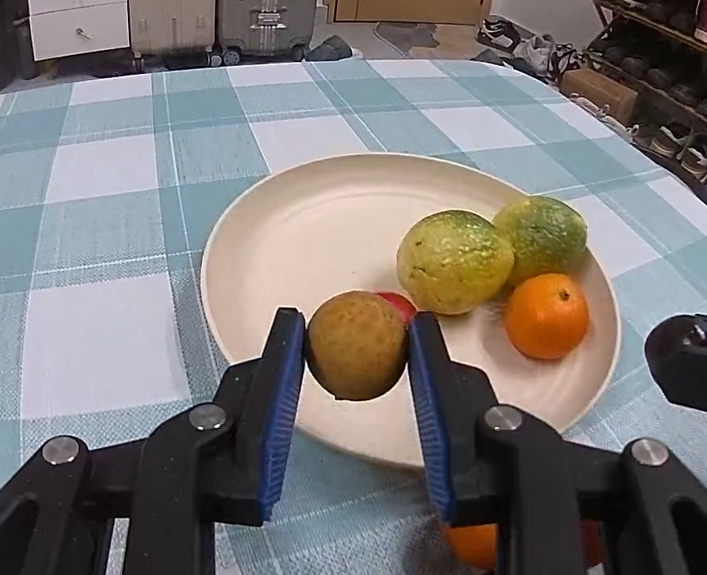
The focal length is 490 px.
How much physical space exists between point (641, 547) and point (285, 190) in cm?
28.3

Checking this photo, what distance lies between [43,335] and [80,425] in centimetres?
6.3

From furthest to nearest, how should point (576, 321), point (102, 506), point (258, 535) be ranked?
point (576, 321), point (258, 535), point (102, 506)

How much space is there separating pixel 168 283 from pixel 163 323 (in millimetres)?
30

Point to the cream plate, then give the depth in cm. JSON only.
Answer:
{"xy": [289, 240], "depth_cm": 29.6}

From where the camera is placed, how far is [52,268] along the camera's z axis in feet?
0.859

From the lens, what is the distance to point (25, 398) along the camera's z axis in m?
0.200

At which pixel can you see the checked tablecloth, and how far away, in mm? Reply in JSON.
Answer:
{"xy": [50, 272], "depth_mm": 260}

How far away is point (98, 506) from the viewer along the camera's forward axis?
0.070 metres

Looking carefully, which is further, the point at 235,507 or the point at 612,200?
the point at 612,200

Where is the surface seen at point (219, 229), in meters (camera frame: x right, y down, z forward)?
(-0.073, -0.030, 0.259)

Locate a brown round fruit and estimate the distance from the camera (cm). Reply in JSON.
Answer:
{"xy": [358, 347], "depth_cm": 11.7}

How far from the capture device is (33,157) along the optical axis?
0.337 metres

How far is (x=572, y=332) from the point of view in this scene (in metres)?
0.237

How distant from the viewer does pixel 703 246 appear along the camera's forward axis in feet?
1.187

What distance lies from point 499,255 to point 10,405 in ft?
0.857

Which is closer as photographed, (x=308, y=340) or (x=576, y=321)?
(x=308, y=340)

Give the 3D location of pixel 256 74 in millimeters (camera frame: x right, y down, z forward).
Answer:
(-108, -230, 491)

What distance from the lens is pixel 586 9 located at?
2158 mm

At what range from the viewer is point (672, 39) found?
1.598m
